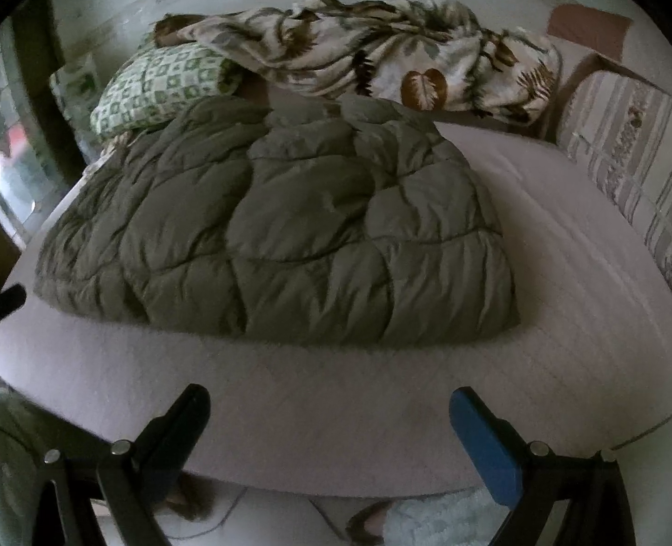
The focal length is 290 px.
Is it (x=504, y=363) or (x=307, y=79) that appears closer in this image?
(x=504, y=363)

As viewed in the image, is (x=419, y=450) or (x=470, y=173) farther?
(x=470, y=173)

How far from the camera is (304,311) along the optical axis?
0.199 meters

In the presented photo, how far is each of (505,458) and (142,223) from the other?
0.273 meters

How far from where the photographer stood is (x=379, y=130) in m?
0.281

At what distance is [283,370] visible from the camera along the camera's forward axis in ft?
0.702

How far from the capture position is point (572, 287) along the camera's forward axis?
25.1 centimetres

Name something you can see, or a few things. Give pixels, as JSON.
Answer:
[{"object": "light rug", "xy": [439, 532]}, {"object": "mattress", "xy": [578, 277]}]

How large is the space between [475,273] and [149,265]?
249 millimetres

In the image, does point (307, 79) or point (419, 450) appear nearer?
point (419, 450)

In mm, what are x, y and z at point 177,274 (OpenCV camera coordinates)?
(-118, -1, 194)

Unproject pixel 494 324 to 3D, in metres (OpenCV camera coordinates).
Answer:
(0.125, 0.038, 0.202)

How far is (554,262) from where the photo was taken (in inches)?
10.86

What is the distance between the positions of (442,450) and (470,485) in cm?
3.5

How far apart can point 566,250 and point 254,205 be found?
1.206 feet

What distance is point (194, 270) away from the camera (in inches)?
7.72

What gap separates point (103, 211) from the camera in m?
0.250

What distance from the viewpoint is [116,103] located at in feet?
1.755
